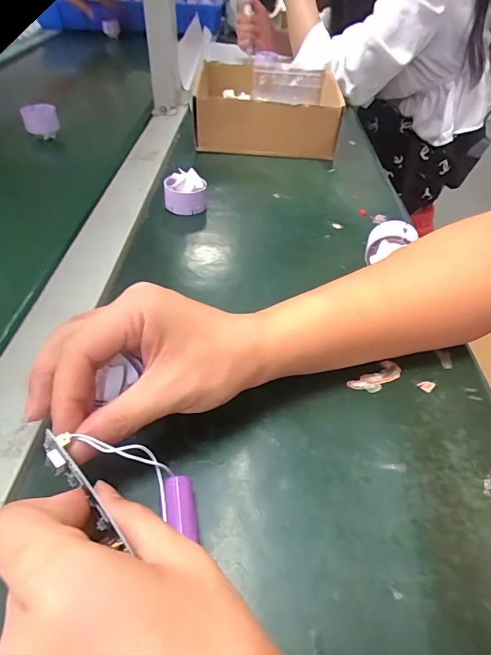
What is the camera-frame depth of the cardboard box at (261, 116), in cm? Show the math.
Edges: (193, 105), (343, 114)
Physical size across the view ≈ 23.0 cm
Size in the image = √((343 − 193)² + (114 − 105)²) = 150 px
Focal length ≈ 420 px
Depth = focal length × physical size ÷ size in the image = 420 × 23.0 ÷ 150 = 64.4 cm
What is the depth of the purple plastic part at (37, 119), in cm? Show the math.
Edges: (22, 119), (58, 119)
Physical size across the view ≈ 5.1 cm
Size in the image = 58 − 22 = 36 px
Depth = focal length × physical size ÷ size in the image = 420 × 5.1 ÷ 36 = 59.5 cm
